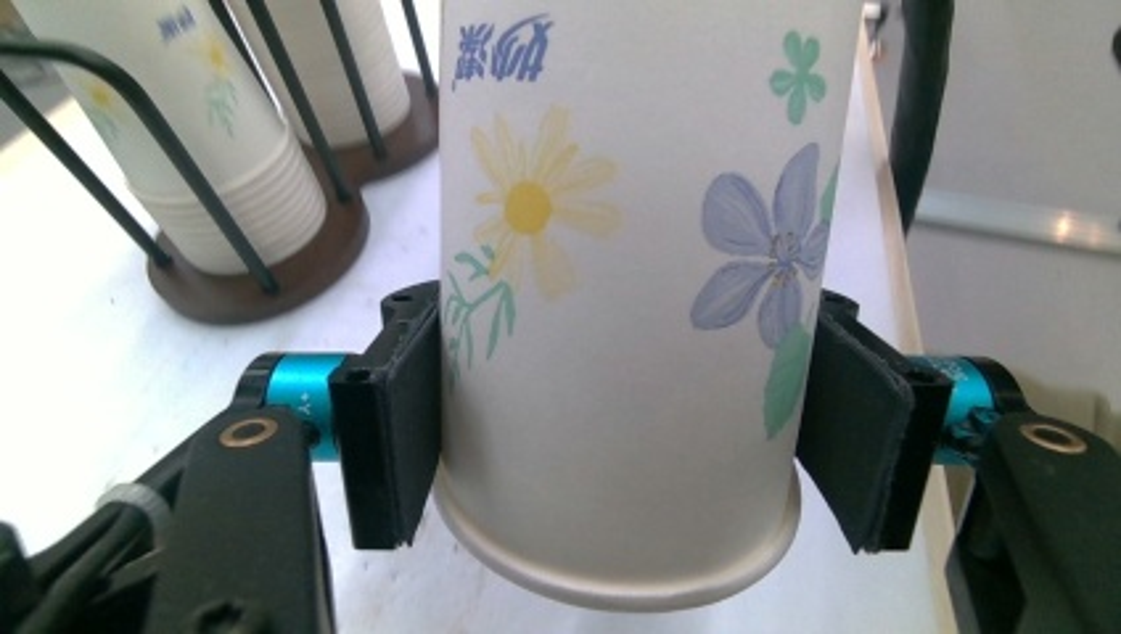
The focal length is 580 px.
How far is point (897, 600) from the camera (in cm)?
17.8
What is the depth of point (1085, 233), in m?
1.043
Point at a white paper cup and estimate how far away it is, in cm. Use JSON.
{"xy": [641, 149], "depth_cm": 5.5}
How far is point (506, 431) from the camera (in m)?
0.066
